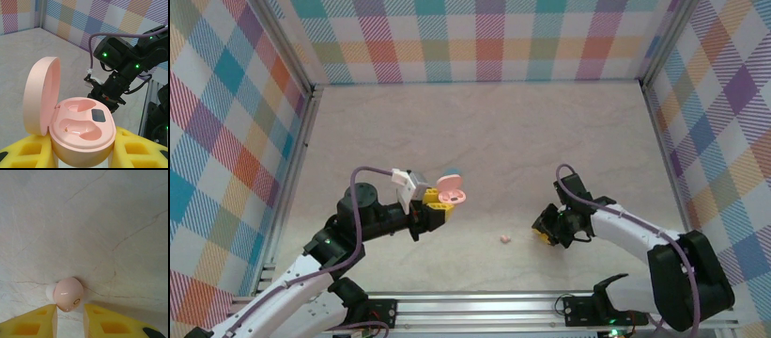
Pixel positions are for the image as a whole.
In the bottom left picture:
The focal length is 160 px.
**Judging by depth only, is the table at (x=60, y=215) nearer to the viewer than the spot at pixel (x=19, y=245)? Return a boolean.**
True

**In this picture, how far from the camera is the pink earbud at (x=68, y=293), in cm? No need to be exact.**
8 cm, roughly.

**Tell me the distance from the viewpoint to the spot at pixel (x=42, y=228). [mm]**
Maybe 79 mm.

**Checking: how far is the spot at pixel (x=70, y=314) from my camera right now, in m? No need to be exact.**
It's 0.11 m away.

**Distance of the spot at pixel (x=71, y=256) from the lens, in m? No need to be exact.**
It's roughly 0.08 m from the lens.

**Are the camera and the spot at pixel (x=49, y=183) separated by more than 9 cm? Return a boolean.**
False

